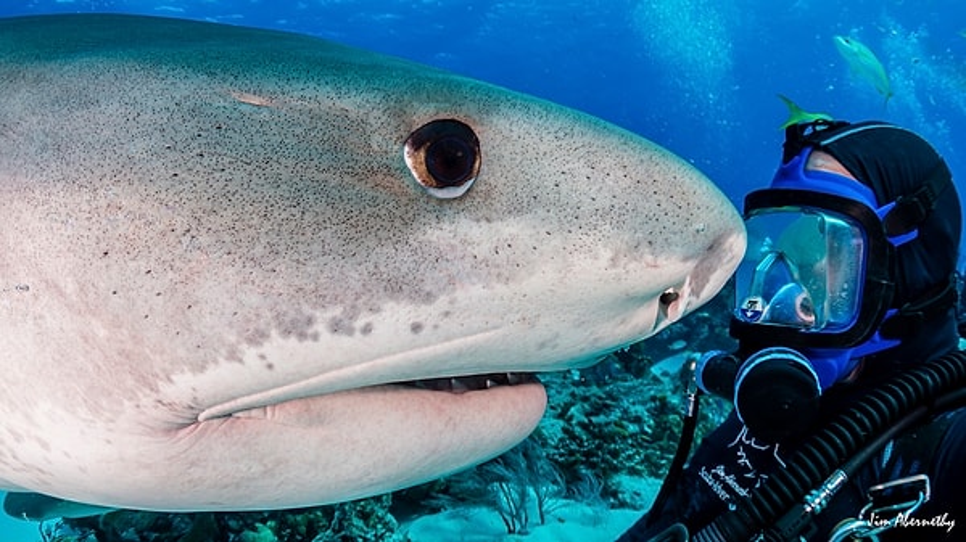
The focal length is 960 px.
depth from camera for the mask lens at <800, 271>
Report lengths in centimetres. Number only.
90.5
depth from camera for the full face diving mask at <805, 298>
Report lengths in centimetres. Number only.
88.0
depth from camera for the spot at <673, 303>
Report lengths in centimetres. Number only.
58.7
depth from camera for the spot at <240, 245>
Report lengths in centimetres. Number only.
53.8
depth from camera for the spot at <379, 465>
Report lengths in centimetres. Number only.
60.4
depth from camera for the spot at <965, 422>
Report lengths in centimetres. Number only.
77.2
I need the actual distance from the mask lens at <800, 271> to the spot at <379, 465>, not the on-screen one. Report lengths in centimetres. Number only.
49.0
Checking: how far is the spot at <673, 303> from the full face diving mask at <805, 298>? Report lengths in centimetres. Number only.
34.4
